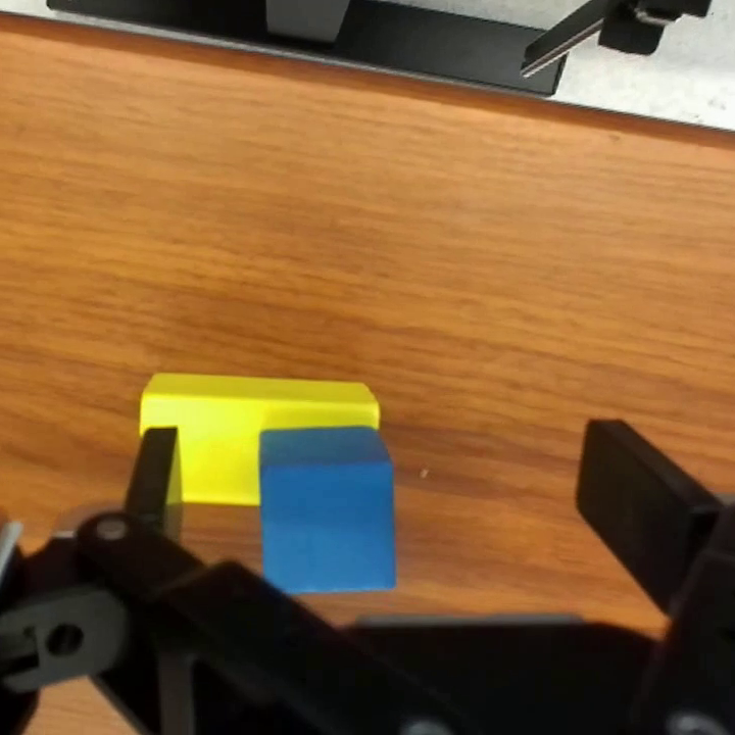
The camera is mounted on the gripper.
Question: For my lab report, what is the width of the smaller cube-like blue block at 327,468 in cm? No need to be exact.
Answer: 3

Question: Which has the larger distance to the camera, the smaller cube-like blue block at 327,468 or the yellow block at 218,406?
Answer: yellow block

